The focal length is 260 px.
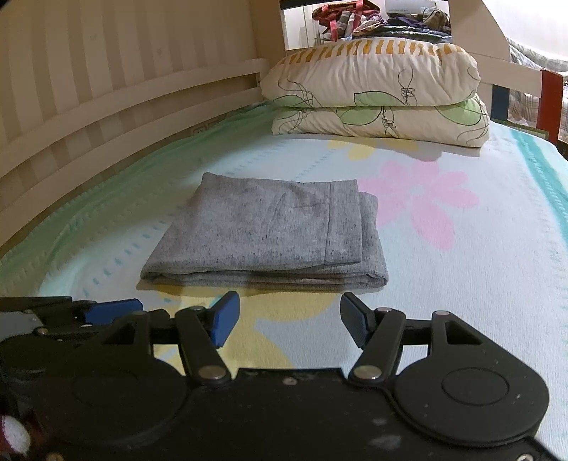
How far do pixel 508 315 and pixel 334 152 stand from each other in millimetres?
585

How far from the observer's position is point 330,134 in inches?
29.19

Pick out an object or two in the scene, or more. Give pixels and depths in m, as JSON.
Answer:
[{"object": "pale flowered blanket", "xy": [461, 283], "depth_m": 0.310}]

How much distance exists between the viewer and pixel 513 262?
1.036ft

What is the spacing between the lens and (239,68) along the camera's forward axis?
3.403ft

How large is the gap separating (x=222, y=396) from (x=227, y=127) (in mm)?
1133

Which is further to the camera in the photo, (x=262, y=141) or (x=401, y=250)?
(x=262, y=141)

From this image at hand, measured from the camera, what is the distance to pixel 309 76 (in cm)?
64.6

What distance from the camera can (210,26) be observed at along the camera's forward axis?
882 mm

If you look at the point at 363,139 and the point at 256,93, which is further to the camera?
the point at 256,93

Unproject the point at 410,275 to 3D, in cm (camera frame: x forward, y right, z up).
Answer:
(33.8, 16.8, -4.3)

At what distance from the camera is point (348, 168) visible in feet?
2.000

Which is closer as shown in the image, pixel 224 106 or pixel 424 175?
pixel 424 175

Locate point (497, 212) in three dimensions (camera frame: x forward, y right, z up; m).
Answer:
(0.409, 0.421, 0.065)

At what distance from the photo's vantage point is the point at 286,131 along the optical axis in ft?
2.621

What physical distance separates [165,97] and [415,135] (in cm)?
89.3

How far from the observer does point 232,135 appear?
969mm

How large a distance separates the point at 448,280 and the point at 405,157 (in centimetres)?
41.4
